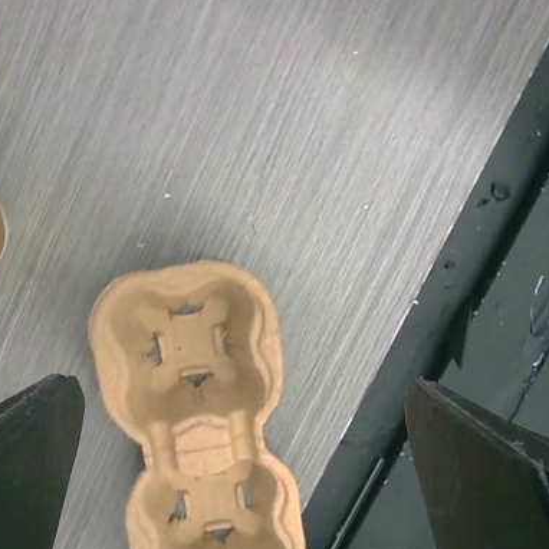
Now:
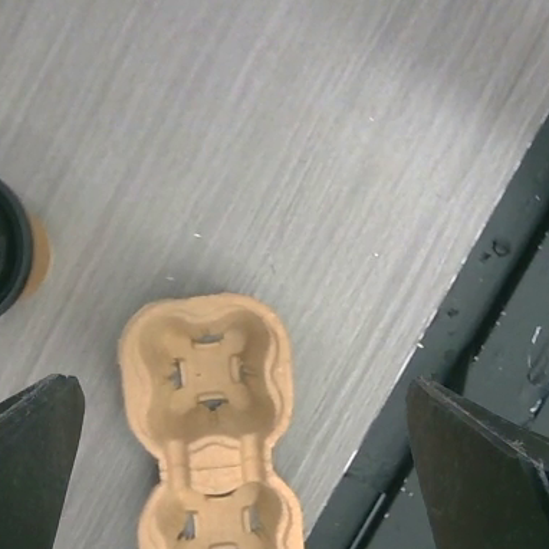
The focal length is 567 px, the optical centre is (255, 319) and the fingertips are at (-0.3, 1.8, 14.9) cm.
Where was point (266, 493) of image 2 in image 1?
[259, 471]
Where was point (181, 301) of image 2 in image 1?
[155, 272]
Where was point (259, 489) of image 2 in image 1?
[251, 466]
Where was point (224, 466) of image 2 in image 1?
[213, 447]
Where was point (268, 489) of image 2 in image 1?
[261, 467]
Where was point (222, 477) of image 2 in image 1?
[211, 459]
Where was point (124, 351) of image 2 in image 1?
[95, 331]
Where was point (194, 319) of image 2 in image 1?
[170, 292]
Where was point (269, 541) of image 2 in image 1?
[265, 517]
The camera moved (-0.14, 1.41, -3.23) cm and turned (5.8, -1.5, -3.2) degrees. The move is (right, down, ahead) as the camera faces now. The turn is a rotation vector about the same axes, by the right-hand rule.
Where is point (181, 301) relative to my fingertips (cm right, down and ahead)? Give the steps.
Same point in image 1: (155, 272)
Lens distortion: small
With the camera's turn undone = (155, 272) rotated by (-5.8, 1.5, 3.2) degrees = (172, 325)
Disparity in y = 325 - 301 = 24 px
Pixels from centre = 325 - 319 = 6 px
Depth = (focal length · move down - pixels from centre · move ahead) / disparity = (567 · 1.41 - 6 · (-3.23)) / 24 = (799.47 - (-19.38)) / 24 = 818.85 / 24 = 34.1 cm
Right of the camera = (x - centre x) · depth / focal length = (181 - 255) · 34.1 / 567 = -4.5 cm
Down from the camera = (y - centre y) · depth / focal length = (301 - 319) · 34.1 / 567 = -1.1 cm
Offset = (right, down, depth) - fingertips = (-4.5, -1.1, 34.1) - (-0.3, 1.8, 14.9) = (-4.2, -2.9, 19.2) cm
Between the fingers? no
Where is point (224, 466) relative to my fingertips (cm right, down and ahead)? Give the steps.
Same point in image 1: (213, 447)
Lens distortion: small
With the camera's turn undone = (213, 447) rotated by (-5.8, 1.5, 3.2) degrees = (218, 506)
Disparity in y = 506 - 466 = 40 px
Pixels from centre = 506 - 319 = 187 px
Depth = (focal length · move down - pixels from centre · move ahead) / disparity = (567 · 1.41 - 187 · (-3.23)) / 40 = (799.47 - (-604.01)) / 40 = 1403.48 / 40 = 35.1 cm
Right of the camera = (x - centre x) · depth / focal length = (224 - 255) · 35.1 / 567 = -1.9 cm
Down from the camera = (y - centre y) · depth / focal length = (466 - 319) · 35.1 / 567 = 9.1 cm
Offset = (right, down, depth) - fingertips = (-1.9, 9.1, 35.1) - (-0.3, 1.8, 14.9) = (-1.6, 7.3, 20.2) cm
Between the fingers? no
